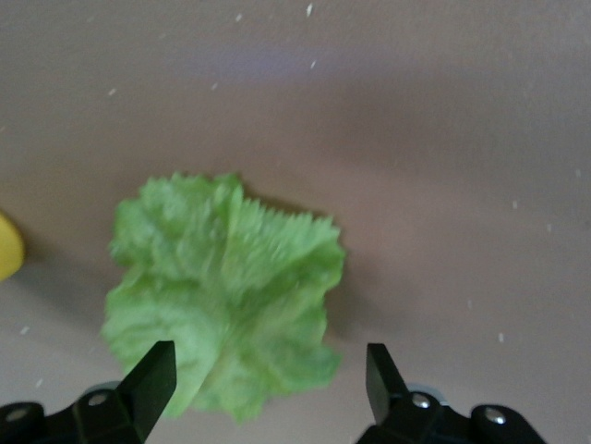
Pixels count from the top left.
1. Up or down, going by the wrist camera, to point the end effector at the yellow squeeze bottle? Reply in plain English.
In the camera picture, the jaws need to travel toward the yellow squeeze bottle by going up.
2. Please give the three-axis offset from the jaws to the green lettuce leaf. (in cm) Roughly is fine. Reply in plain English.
From the current fingertip position, the green lettuce leaf is reached by moving 2 centimeters left, 4 centimeters up and 0 centimeters back.
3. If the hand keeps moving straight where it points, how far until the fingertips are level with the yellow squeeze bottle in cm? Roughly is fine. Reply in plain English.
Projected onto the approach axis, the distance from the fingertips to the yellow squeeze bottle comes to 3 centimeters.
